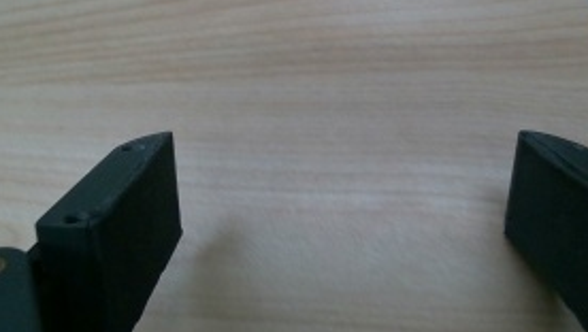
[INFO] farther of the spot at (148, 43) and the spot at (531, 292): the spot at (148, 43)
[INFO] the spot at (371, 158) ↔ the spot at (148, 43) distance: 8 cm
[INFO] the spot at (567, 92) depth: 12 cm
